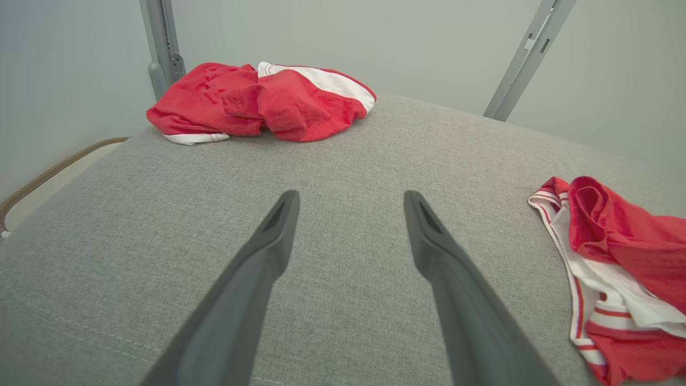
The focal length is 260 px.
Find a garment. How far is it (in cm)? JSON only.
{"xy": [306, 101], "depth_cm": 28.8}
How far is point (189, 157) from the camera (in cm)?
25.8
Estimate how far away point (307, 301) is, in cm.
18.1
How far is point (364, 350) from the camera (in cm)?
16.8
